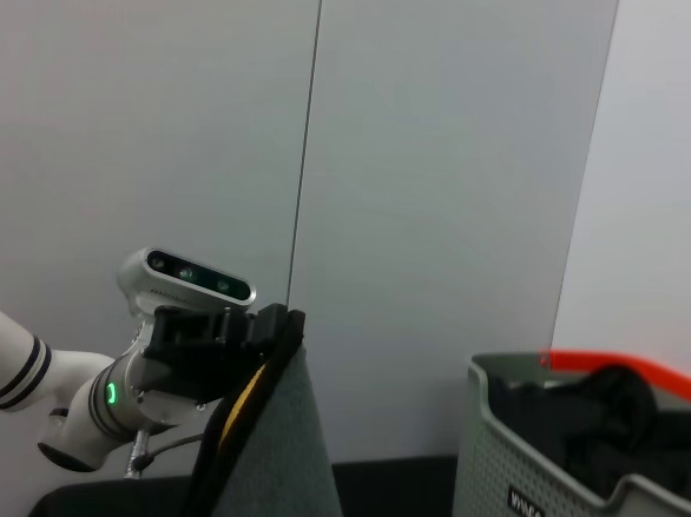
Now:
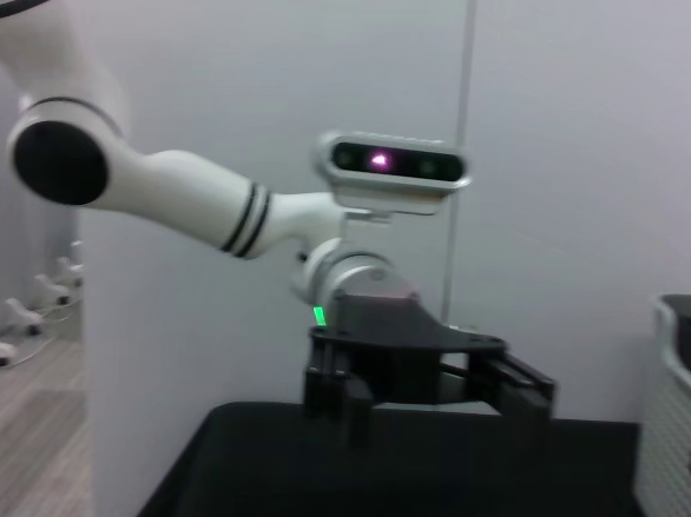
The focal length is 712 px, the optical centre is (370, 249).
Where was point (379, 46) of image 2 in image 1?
[222, 131]
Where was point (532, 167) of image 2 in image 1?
[357, 241]
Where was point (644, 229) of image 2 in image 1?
[444, 290]
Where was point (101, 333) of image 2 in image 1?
out of view
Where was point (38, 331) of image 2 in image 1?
out of view
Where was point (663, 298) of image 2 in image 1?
[475, 359]
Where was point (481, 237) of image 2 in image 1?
[314, 303]
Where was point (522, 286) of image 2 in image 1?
[348, 345]
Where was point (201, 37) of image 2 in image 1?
[39, 115]
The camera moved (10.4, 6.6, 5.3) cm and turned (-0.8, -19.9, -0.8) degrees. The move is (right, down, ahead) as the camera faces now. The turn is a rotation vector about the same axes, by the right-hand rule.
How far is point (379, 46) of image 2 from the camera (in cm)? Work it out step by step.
Same point in image 1: (222, 131)
Lens distortion: small
Without the rotation = (222, 131) rotated by (0.8, 19.9, 0.8) degrees = (474, 122)
Parallax in x = 474 - 379 = 95 px
Pixels from centre = 474 - 370 = 104 px
Depth = (focal length * move right - pixels from centre * move ahead) / parallax = (712 * 10.4 - 104 * 5.3) / 95 = (7404.8 - 551.2) / 95 = 6853.6 / 95 = 72.1 cm
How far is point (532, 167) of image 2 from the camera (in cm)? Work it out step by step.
Same point in image 1: (357, 241)
Lens distortion: small
Without the rotation = (357, 241) rotated by (0.8, 19.9, 0.8) degrees = (613, 232)
Parallax in x = 613 - 532 = 81 px
Pixels from centre = 613 - 370 = 243 px
Depth = (focal length * move right - pixels from centre * move ahead) / parallax = (712 * 10.4 - 243 * 5.3) / 81 = (7404.8 - 1287.9) / 81 = 6116.9 / 81 = 75.5 cm
